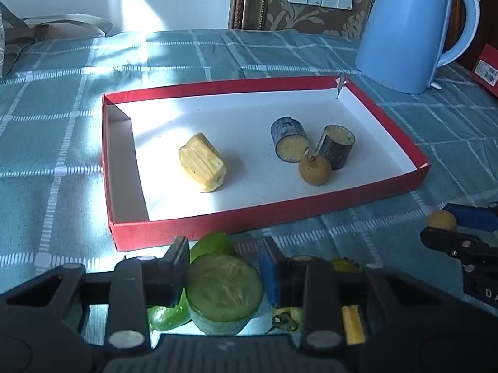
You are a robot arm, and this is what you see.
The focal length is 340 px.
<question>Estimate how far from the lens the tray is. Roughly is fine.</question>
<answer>11 in.</answer>
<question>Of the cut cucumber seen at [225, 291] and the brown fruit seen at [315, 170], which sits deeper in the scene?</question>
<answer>That's the brown fruit.</answer>
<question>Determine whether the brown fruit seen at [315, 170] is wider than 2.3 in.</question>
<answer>No.</answer>
